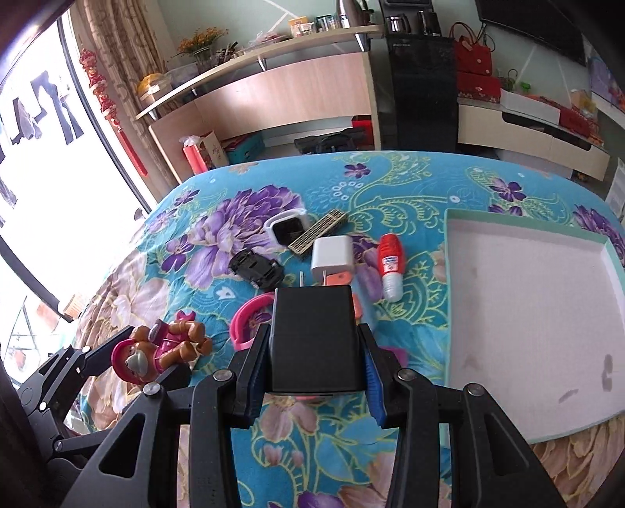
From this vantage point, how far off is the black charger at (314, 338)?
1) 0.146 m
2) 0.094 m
2
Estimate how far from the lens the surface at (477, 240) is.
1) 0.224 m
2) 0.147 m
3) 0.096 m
1
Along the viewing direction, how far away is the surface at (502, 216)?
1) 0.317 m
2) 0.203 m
2
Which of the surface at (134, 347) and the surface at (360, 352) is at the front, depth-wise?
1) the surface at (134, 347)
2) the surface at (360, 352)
2
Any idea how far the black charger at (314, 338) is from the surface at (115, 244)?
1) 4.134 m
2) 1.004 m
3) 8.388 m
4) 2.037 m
4
